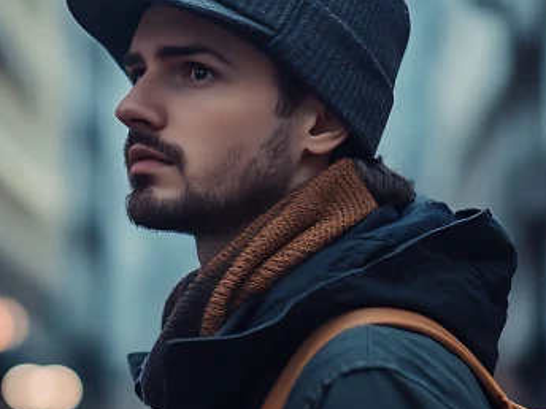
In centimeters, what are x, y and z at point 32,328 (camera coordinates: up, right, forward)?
(-366, -707, 5057)

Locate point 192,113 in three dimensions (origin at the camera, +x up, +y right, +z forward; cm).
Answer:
(13, -11, 244)

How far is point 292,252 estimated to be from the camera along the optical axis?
89.9 inches

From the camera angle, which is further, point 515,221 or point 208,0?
point 515,221

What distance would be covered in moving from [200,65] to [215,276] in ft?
1.02

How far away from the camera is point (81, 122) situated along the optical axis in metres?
68.7

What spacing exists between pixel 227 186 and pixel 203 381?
367 millimetres

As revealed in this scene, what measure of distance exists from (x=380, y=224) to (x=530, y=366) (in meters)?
7.86

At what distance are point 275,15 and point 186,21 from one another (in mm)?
166

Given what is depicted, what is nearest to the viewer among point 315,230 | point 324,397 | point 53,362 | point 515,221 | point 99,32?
point 324,397

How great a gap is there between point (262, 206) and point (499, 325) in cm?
39

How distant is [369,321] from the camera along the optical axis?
6.79 ft

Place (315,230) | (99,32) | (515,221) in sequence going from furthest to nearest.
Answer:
(515,221) > (99,32) > (315,230)

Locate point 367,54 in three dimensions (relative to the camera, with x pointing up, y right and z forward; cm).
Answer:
(22, 14, 250)

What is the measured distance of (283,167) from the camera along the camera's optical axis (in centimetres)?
245

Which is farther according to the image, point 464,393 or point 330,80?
point 330,80

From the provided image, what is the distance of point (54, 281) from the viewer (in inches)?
2369

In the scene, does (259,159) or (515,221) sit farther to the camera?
(515,221)

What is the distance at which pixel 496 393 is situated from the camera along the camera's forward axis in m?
2.14

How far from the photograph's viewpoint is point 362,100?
8.21 ft

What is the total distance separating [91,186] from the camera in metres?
73.3

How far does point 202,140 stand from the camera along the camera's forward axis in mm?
2436

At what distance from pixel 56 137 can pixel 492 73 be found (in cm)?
2516
